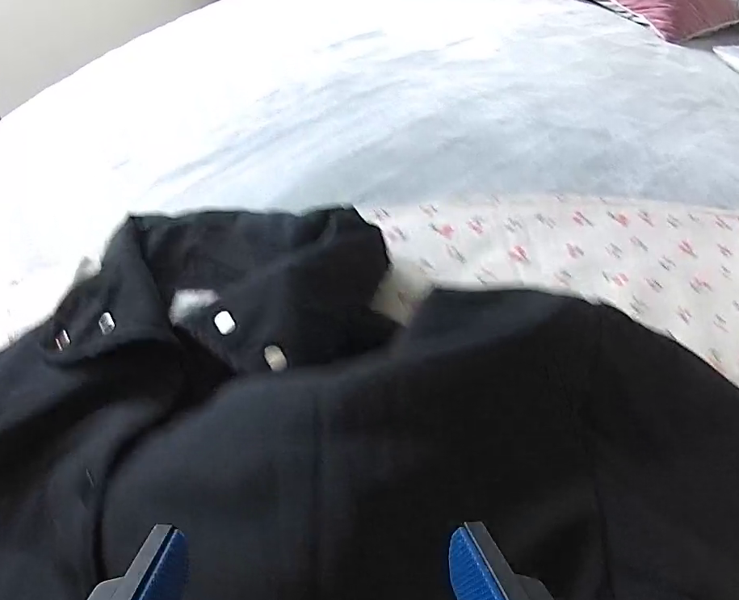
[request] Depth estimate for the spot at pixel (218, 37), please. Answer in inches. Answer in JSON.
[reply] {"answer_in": 36.2}
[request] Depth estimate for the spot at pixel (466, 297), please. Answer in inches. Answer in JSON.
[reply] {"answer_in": 9.9}
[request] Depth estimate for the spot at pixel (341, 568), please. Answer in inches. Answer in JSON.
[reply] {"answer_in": 6.8}
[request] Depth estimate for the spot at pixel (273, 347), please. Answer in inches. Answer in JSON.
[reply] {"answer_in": 10.4}
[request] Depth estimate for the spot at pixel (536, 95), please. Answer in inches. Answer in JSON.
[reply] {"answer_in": 22.0}
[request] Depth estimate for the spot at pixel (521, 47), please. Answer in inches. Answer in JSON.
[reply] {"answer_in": 27.0}
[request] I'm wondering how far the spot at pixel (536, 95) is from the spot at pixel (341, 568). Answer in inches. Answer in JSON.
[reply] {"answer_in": 22.5}
